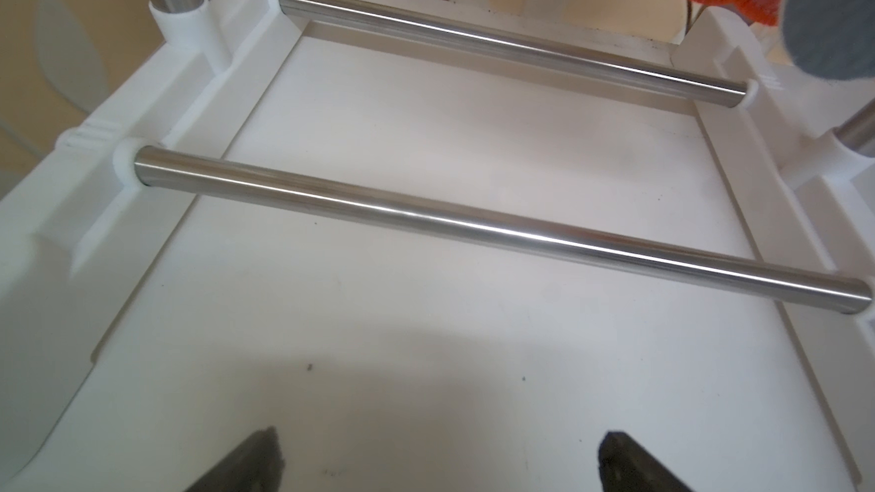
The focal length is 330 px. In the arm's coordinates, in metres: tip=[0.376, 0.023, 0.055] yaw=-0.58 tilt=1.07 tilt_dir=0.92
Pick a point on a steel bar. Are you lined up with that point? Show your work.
Steel bar: at (347, 12)
Spot straight below the gripper: (427, 464)
Error right in the picture ≈ -0.063 m
Error up in the picture ≈ 0.240 m
Picture right, in the arm's axes = (cos(yaw), sin(yaw)) = (cos(-0.58), sin(-0.58)) = (0.836, -0.548)
Picture up, in the arm's axes = (-sin(yaw), cos(yaw)) = (0.548, 0.836)
Move = error right × picture right + error up × picture up = -0.063 × (0.836, -0.548) + 0.240 × (0.548, 0.836) = (0.079, 0.235) m
Goal = tip + move = (0.376, 0.023) + (0.079, 0.235) = (0.455, 0.258) m
Length of the move = √(0.079² + 0.235²) = 0.248 m
Lined up (within 0.02 m)? 0.248 ≥ 0.02, so no
